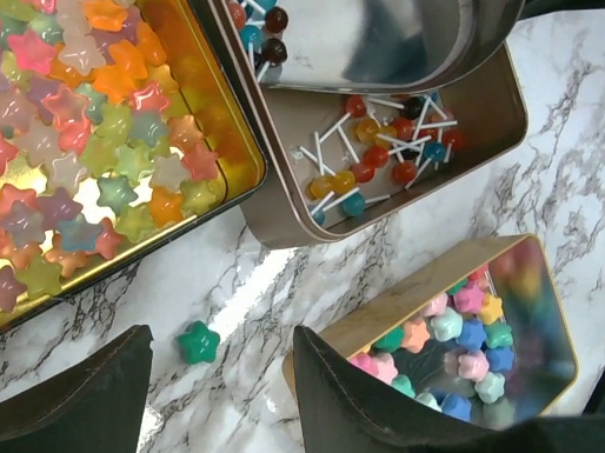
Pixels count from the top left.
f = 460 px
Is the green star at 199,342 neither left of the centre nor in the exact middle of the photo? No.
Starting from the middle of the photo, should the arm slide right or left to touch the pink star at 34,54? Left.
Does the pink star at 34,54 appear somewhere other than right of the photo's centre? Yes.
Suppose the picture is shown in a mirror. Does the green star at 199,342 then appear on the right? Yes.
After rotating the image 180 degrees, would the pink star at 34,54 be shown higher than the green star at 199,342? No.
